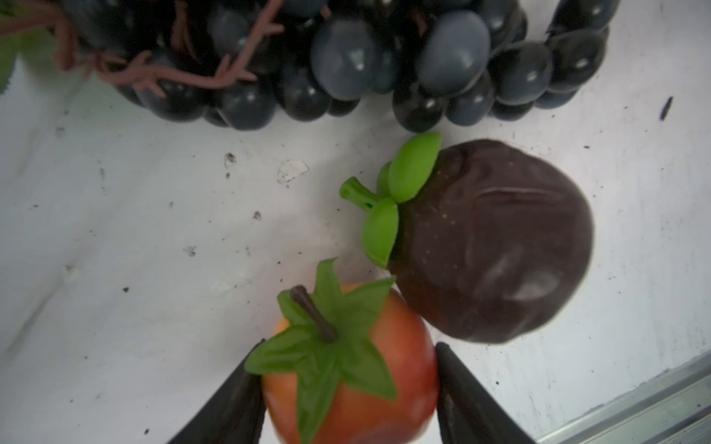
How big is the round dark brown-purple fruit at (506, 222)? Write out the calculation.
Physical span ≈ 5.1 cm
Opposite edges: (430, 323), (551, 164)
Span in pixels = sqrt((551 - 430)^2 + (323 - 164)^2) = 200 px
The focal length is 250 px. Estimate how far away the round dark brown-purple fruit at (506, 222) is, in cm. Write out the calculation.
Distance from the camera = focal length * physical span / span in pixels = 250 * 5.1 / 200 = 6.4 cm
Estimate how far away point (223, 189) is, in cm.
10.0
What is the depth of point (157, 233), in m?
0.100
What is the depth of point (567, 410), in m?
0.143
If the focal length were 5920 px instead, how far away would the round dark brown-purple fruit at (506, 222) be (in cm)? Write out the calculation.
Distance from the camera = focal length * physical span / span in pixels = 5920 * 5.1 / 200 = 151.0 cm
